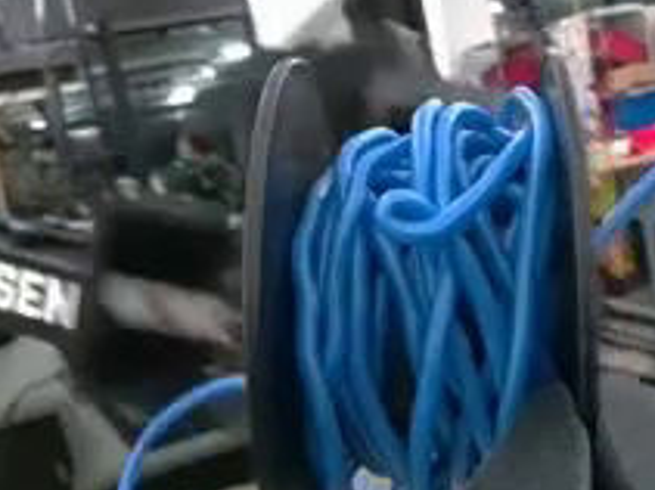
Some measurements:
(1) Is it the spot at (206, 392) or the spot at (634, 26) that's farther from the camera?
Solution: spot at (634, 26)
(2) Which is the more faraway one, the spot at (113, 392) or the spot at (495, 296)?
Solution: spot at (113, 392)
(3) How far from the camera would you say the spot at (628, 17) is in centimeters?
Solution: 520.1
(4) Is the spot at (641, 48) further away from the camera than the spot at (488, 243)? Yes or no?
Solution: yes
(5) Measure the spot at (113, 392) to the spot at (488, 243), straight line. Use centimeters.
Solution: 23.2
